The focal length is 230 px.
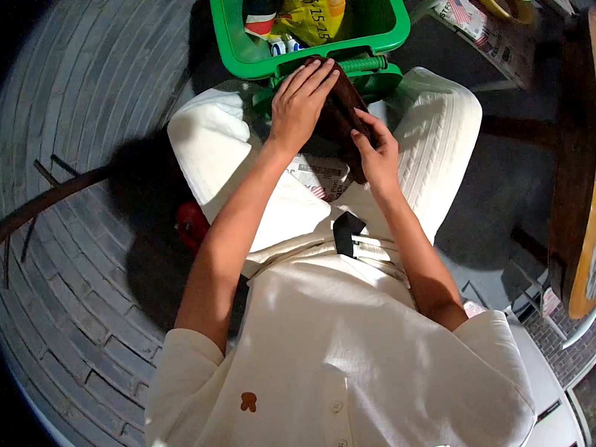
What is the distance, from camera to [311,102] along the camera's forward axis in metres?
0.329

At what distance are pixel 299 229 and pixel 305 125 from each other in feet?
0.696

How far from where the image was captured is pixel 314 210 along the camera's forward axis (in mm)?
469

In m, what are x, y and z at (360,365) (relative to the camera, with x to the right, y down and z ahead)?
(0.067, 0.166, 0.219)

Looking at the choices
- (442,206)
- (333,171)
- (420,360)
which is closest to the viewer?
(420,360)

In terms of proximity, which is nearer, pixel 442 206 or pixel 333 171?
pixel 442 206

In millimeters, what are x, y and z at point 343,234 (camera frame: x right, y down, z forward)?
(83, 20, 411)

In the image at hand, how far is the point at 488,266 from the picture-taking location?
43.05 inches

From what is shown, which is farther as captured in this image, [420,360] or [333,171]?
[333,171]

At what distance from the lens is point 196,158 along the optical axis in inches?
16.00

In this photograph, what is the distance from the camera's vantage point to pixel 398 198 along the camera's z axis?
346mm

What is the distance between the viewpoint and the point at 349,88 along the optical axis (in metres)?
0.349

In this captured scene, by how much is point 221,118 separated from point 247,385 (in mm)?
464

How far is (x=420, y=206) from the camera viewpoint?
399mm

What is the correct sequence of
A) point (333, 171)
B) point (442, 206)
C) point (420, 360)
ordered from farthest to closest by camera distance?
point (333, 171)
point (442, 206)
point (420, 360)

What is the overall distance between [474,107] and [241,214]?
0.486 meters

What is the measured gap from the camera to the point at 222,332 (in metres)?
0.269

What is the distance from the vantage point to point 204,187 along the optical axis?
42.1 cm

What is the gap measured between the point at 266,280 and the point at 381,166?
0.905 ft

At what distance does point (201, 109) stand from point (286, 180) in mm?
240

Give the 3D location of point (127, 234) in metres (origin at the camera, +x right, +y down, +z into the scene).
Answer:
(-0.579, 0.040, 0.612)

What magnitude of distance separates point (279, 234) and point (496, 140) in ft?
3.888
